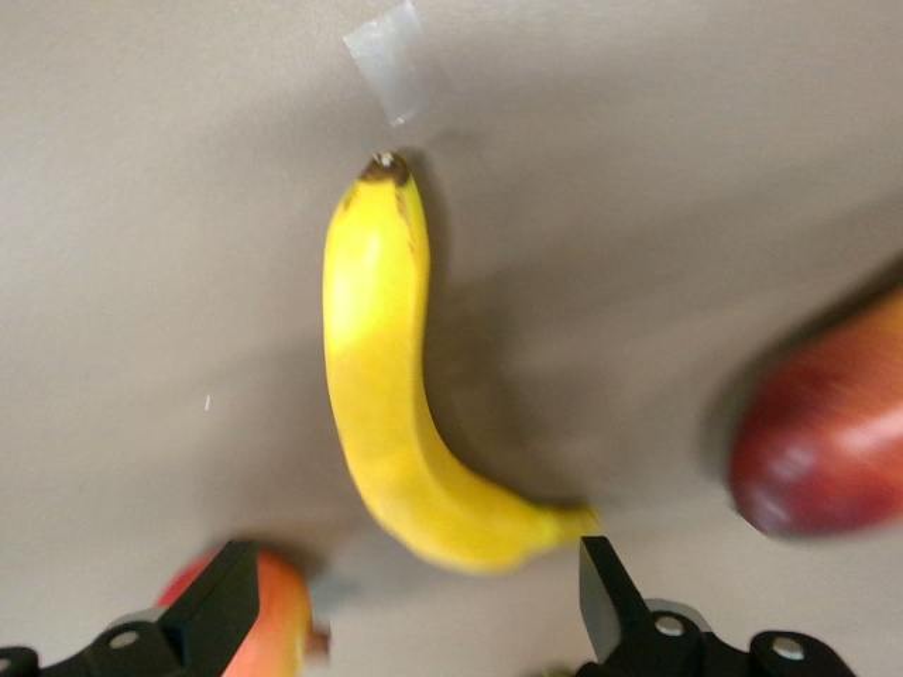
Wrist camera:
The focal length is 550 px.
The TCP reaches the red-and-yellow mango-like fruit at <816, 454> after a tool-frame translation of 12.8 cm to the right, 2.5 cm up and 1.6 cm forward.
Compared with the fingertips, the banana at <462, 522> sits off to the side by 1.3 cm to the right.
The approach-axis offset between the TCP and the banana at <462, 522> is 6.5 cm.
